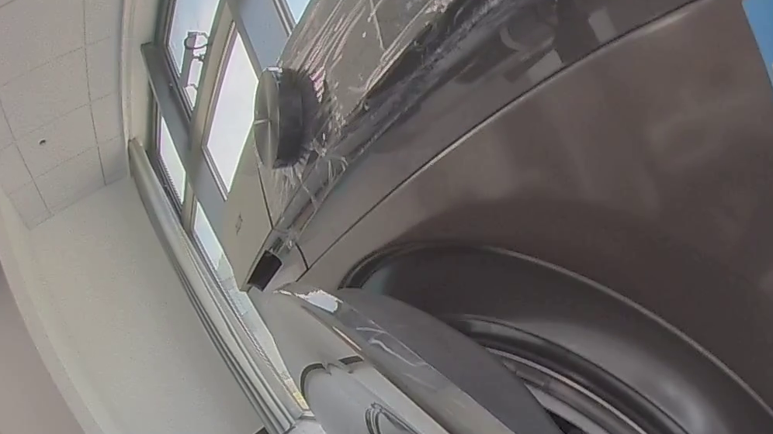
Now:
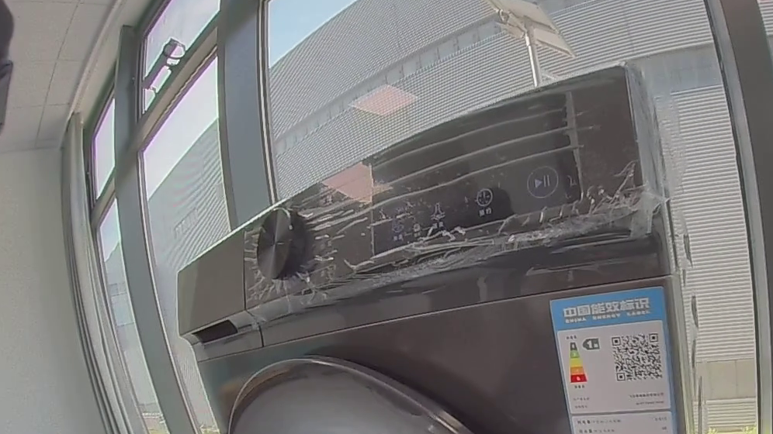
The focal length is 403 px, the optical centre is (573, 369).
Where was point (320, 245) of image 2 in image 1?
[320, 89]
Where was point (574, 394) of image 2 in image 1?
out of view
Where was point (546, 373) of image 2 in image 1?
[760, 160]
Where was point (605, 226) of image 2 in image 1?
out of view
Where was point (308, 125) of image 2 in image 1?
hidden
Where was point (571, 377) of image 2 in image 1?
out of view
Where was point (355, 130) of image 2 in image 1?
hidden
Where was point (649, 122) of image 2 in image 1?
out of view
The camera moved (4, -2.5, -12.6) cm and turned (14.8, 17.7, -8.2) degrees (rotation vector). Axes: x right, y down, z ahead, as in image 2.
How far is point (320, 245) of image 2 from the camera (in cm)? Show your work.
Same point in image 1: (320, 89)
Lens distortion: too large to triangulate
Depth ≈ 26.8 cm
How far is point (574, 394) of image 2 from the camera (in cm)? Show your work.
Same point in image 1: out of view, so can't triangulate
Depth ≈ 24.6 cm
